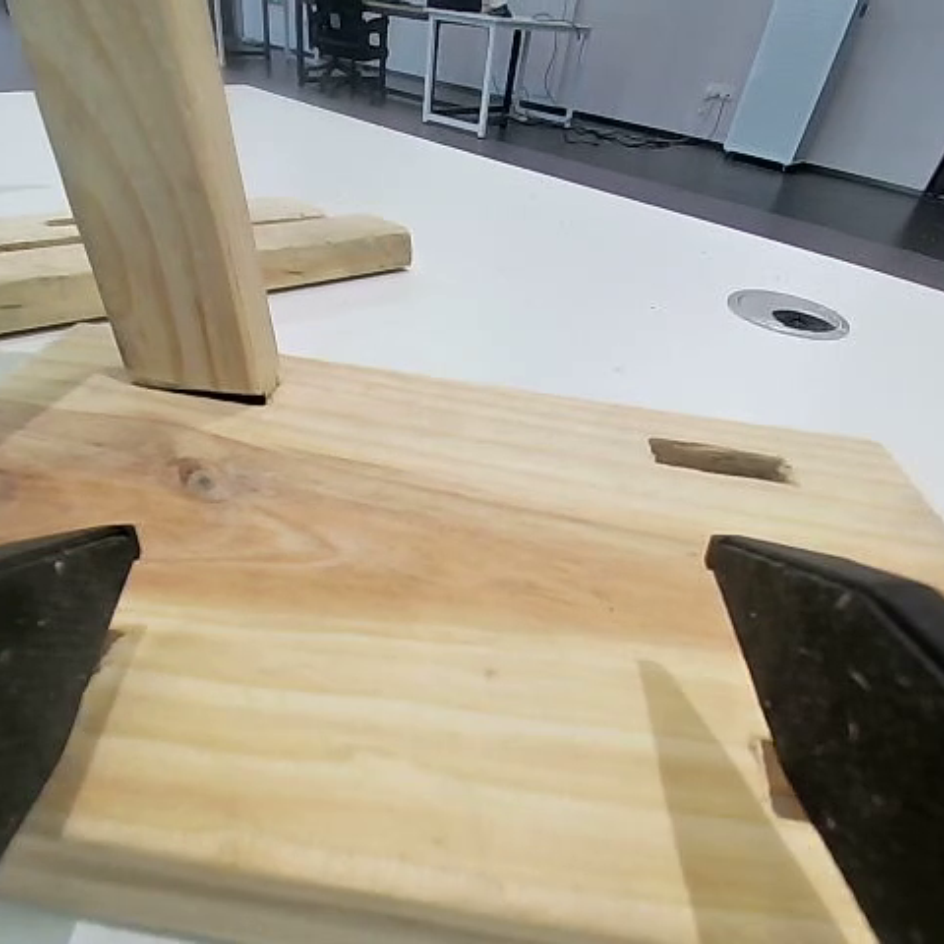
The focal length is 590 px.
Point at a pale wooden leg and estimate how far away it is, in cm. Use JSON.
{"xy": [130, 89], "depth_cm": 13.1}
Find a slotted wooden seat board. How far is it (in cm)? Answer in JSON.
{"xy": [419, 693], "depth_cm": 10.3}
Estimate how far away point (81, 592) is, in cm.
8.2
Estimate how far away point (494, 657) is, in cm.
10.9
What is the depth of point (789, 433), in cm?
18.0
